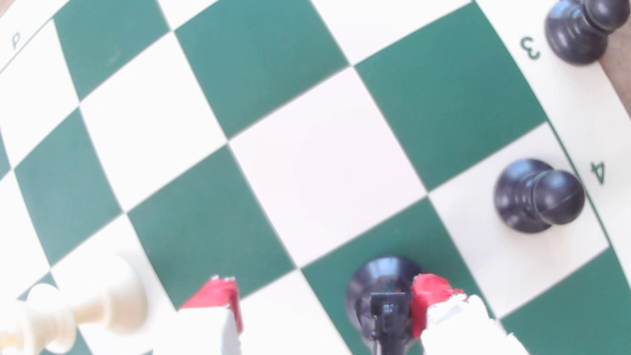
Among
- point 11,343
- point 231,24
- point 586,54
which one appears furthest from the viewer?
point 231,24

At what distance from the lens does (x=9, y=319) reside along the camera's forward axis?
0.283 ft

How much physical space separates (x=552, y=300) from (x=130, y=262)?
0.12 meters

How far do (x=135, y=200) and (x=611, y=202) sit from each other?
0.429 ft

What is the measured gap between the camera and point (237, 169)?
0.13 meters

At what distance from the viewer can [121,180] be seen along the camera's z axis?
5.48 inches

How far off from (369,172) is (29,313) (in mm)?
92

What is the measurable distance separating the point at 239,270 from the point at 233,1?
2.91 inches

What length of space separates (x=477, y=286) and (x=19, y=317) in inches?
4.41

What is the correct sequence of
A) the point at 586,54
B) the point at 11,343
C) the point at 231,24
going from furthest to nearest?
the point at 231,24
the point at 586,54
the point at 11,343

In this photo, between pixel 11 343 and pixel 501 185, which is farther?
pixel 501 185

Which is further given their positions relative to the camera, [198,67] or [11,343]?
[198,67]

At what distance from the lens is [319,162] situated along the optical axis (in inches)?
5.14

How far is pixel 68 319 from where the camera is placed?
0.11 meters

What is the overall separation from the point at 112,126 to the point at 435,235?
0.10m

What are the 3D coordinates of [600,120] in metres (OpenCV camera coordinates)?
(0.075, -0.016, 0.120)

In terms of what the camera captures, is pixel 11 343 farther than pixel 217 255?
No

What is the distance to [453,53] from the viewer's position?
0.13m

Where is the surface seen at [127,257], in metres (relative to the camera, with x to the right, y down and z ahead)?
(-0.055, 0.023, 0.139)

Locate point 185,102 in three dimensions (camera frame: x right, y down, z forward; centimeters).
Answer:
(-3.6, -2.1, 13.7)

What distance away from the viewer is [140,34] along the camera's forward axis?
0.14 meters

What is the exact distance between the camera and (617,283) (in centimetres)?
11.8

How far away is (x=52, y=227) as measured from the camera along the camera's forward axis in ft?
0.47
